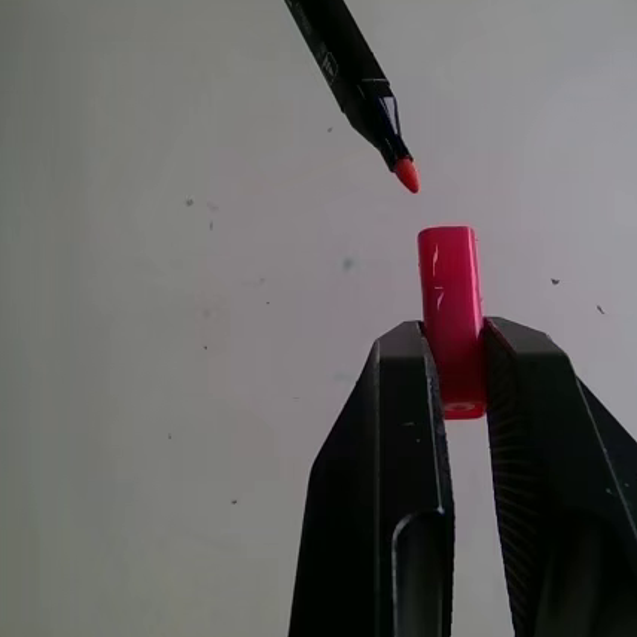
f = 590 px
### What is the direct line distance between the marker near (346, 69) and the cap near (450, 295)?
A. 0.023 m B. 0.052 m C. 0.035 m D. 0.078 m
B

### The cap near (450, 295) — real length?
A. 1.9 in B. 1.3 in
B

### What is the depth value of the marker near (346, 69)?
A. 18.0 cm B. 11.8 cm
B

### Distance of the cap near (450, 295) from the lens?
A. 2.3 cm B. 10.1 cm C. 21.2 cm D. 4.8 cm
B

